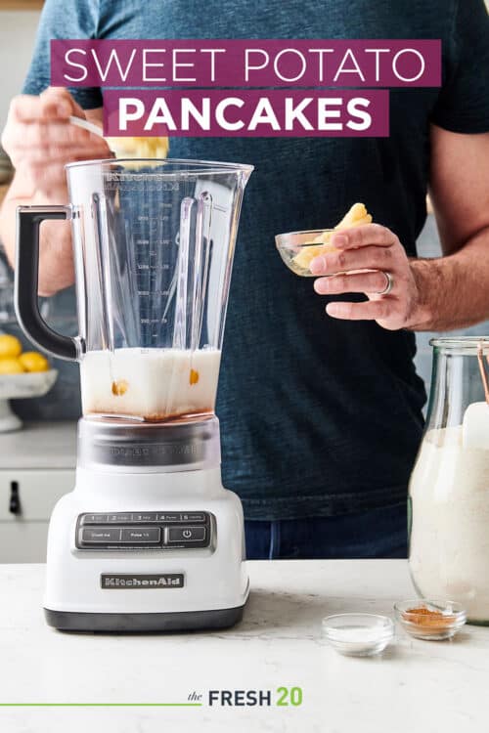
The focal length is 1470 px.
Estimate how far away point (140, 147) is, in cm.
175.0
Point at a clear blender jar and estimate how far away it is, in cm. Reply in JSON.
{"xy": [141, 282], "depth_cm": 137.5}
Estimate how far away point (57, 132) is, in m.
1.673
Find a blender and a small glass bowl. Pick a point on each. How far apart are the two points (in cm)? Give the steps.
Blender: at (144, 398), depth ~ 131.8 cm
Small glass bowl: at (358, 633), depth ~ 124.4 cm
Gap in the image plane ~ 27.1 cm
Depth gap = 131.8 - 124.4 = 7.4 cm
Total distance = sqrt(gap in the image plane**2 + depth gap**2) = sqrt(27.1**2 + 7.4**2) = 28.1 cm
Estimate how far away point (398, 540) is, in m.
1.787
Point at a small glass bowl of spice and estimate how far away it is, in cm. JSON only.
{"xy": [430, 618], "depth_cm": 126.4}
